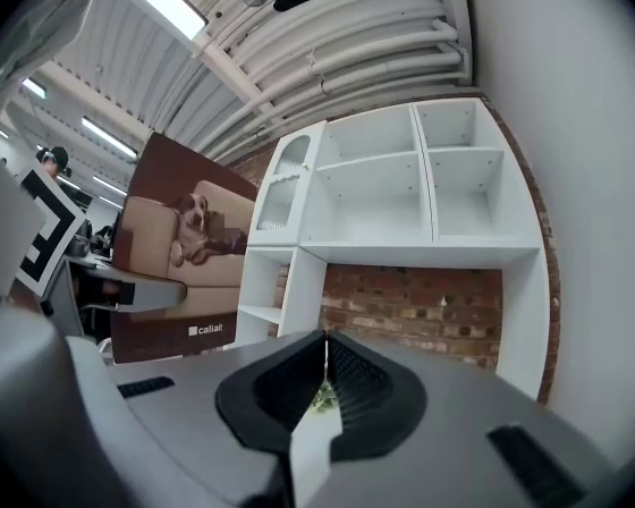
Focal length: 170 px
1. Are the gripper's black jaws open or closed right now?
closed, or very nearly
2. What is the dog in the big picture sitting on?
a tan sofa
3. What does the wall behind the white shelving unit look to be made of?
It looks like it's made of red brick.
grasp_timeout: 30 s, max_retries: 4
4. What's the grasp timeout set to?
30 s
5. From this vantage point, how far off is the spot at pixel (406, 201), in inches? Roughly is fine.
26 in
